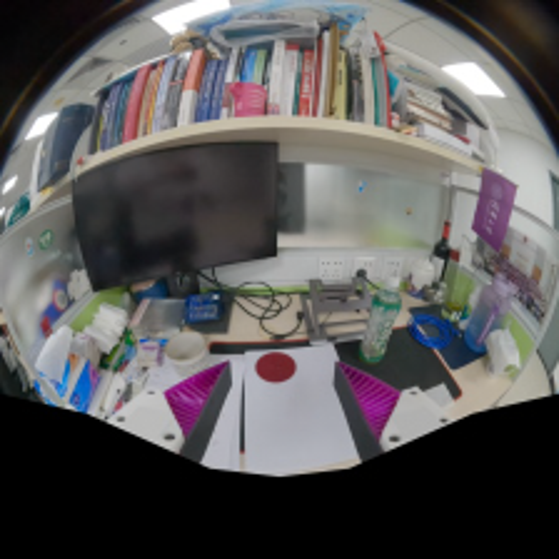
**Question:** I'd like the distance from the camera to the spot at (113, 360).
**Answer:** ~15.7 inches

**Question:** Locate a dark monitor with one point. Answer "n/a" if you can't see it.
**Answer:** (175, 215)

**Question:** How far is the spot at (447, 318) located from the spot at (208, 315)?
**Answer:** ~29.2 inches

